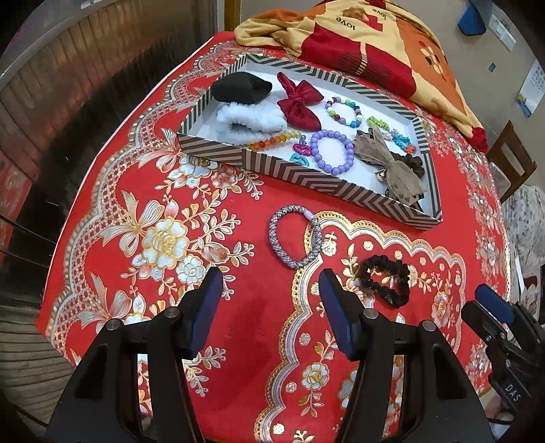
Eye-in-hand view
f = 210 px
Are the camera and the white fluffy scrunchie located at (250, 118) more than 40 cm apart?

No

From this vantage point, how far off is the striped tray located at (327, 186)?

21.0 cm

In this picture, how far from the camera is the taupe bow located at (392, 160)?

22.2 cm

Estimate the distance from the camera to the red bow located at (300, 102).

25.5 cm

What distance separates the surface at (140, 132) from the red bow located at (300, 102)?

23.0 cm

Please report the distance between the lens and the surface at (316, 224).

20.4 cm

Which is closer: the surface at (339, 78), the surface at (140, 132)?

The surface at (140, 132)

